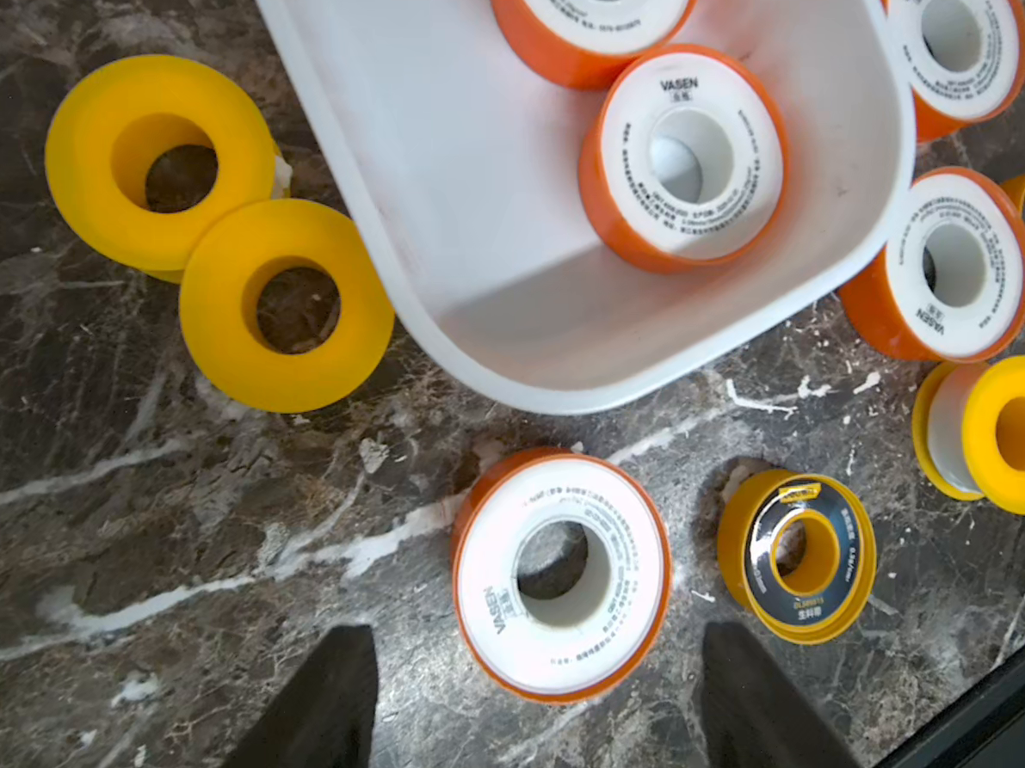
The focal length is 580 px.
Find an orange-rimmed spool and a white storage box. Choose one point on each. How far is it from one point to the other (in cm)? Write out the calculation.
Orange-rimmed spool: at (682, 168), depth: about 21.6 cm
White storage box: at (447, 136), depth: about 20.3 cm
Offset in the image plane: about 8.6 cm
Depth offset = 21.6 - 20.3 = 1.3 cm
Total distance = sqrt(offset in the image plane^2 + depth offset^2) = sqrt(8.6^2 + 1.3^2) = 8.7 cm
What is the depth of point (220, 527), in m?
0.183
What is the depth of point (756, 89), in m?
0.205
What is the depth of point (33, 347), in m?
0.174
